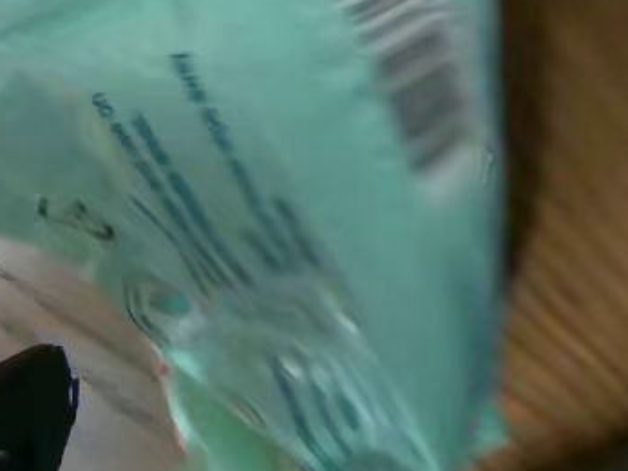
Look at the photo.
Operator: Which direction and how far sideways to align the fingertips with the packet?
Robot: left: 0.9cm
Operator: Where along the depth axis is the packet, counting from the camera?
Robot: 5.9cm
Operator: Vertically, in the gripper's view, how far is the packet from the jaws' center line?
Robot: up: 5.9cm
